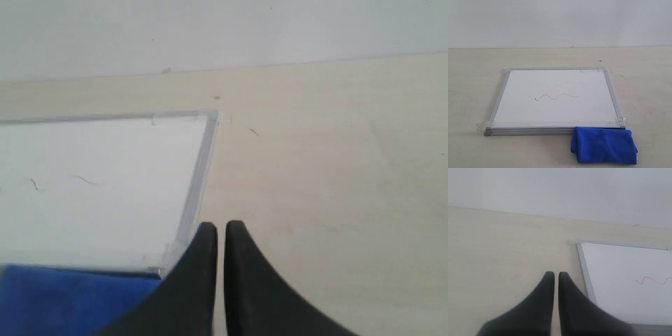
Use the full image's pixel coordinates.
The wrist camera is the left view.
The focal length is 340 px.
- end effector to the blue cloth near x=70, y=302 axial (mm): 115
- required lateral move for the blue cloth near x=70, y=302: left
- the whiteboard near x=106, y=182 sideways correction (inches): left 6
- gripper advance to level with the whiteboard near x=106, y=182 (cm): 30
